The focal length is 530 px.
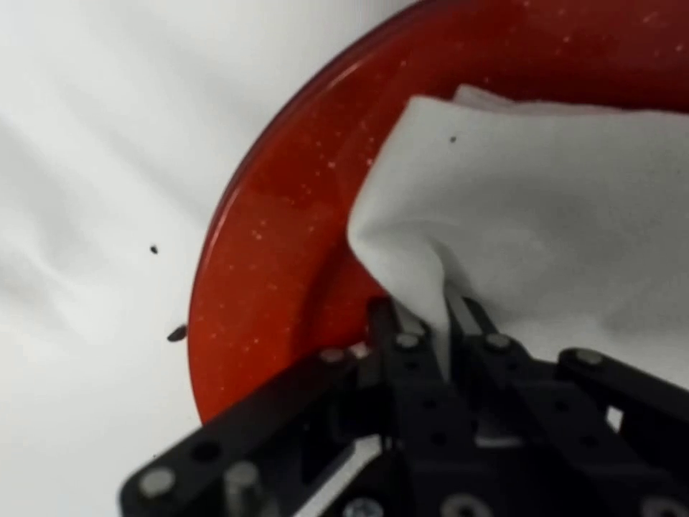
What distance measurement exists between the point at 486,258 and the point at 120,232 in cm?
13.5

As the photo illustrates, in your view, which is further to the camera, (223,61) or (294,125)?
(223,61)

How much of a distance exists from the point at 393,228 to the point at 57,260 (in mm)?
143

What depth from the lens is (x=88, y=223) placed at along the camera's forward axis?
20.0cm

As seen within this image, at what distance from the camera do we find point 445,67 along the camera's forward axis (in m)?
0.13

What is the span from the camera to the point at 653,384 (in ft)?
0.38

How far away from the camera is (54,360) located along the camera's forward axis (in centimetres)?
23.6

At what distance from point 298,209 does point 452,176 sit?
44mm

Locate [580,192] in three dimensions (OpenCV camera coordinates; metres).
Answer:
(0.064, -0.018, 0.147)

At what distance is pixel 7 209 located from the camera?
7.94 inches

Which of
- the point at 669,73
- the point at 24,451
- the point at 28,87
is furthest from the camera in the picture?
the point at 24,451

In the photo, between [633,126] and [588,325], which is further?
[588,325]

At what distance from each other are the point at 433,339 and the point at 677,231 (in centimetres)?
7.5

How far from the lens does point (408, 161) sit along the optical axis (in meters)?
0.14

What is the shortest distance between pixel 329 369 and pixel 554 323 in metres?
0.08

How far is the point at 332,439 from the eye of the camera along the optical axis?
0.12m

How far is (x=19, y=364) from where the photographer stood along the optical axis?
0.24 m

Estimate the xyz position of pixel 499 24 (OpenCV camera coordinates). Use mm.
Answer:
(35, -53, 120)

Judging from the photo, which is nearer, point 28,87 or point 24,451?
point 28,87

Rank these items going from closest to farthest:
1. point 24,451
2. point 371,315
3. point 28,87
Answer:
point 371,315 → point 28,87 → point 24,451

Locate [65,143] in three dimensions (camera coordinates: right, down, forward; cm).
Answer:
(-10.0, -4.1, 18.5)

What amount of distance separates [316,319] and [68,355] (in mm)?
132

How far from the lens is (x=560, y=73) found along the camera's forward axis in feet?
0.42
